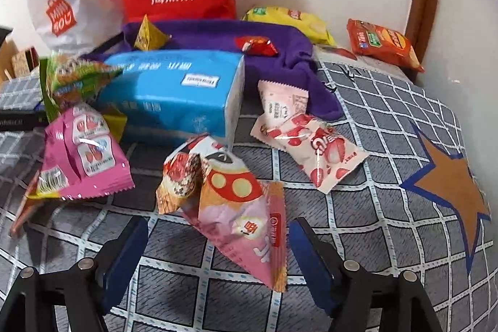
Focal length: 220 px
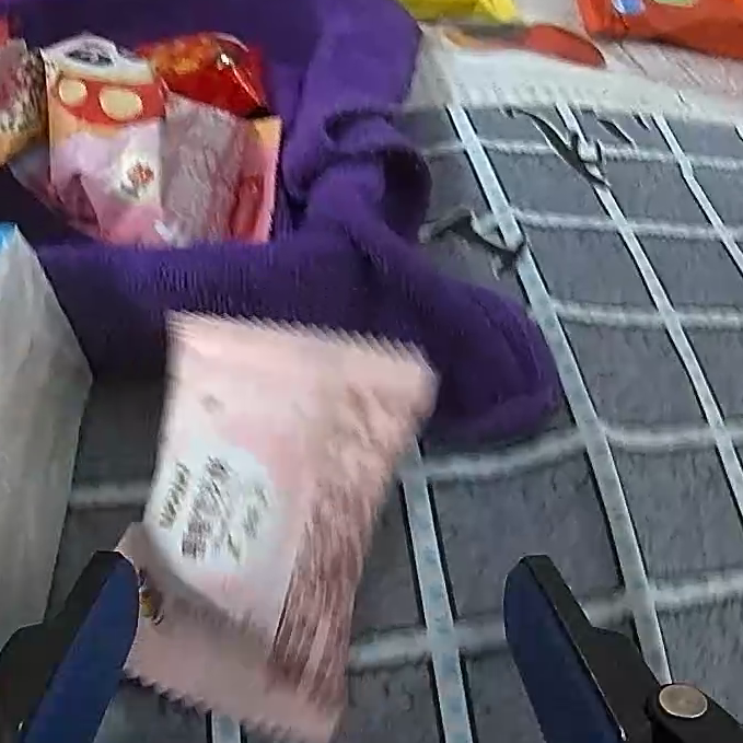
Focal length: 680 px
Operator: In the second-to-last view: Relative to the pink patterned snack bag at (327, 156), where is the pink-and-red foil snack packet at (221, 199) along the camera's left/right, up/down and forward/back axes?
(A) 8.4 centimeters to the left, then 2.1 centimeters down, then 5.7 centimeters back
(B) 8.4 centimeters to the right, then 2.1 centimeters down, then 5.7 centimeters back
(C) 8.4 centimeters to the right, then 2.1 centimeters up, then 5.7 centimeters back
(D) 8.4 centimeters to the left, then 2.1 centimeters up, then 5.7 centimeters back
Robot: A
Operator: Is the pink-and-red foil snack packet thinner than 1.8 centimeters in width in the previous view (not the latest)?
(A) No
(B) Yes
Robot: A
